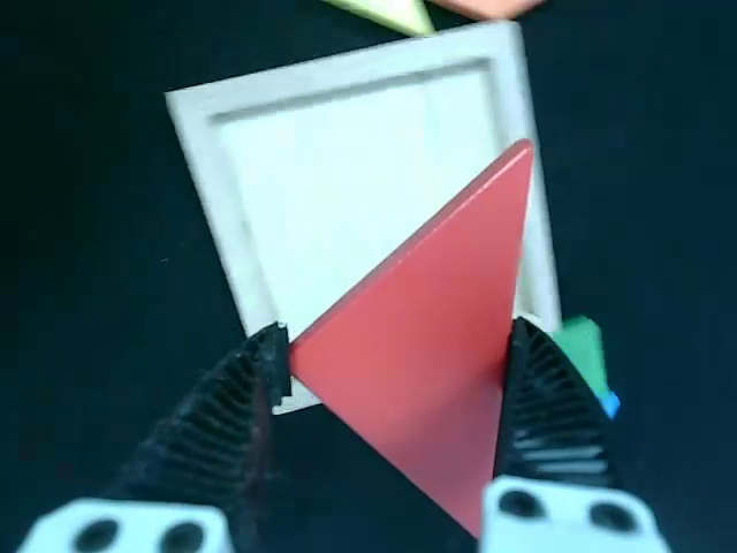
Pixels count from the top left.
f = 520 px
Taking depth into account, what's the distance between the red triangle at (426, 393) and the square wooden tray at (221, 196)? A rough figure will do.
Answer: 10 centimetres.
Depth-wise, the square wooden tray at (221, 196) or the red triangle at (426, 393): which comes first?
Answer: The red triangle.
Please determine how far apart pixel (76, 517) and pixel (285, 159) are. A rough figure will do.
Answer: 14 centimetres.
camera to pixel (182, 164) distance pls
A rough figure will do.
Answer: 18 centimetres.
Q: distance between pixel (622, 366) and pixel (306, 95)? A rough figure will do.
Answer: 18 centimetres.
Which of pixel (76, 517) and pixel (306, 95) is at the greater distance from the camera?
Answer: Pixel (306, 95).
which is deeper pixel (622, 366) or pixel (285, 159)
Answer: Pixel (622, 366).
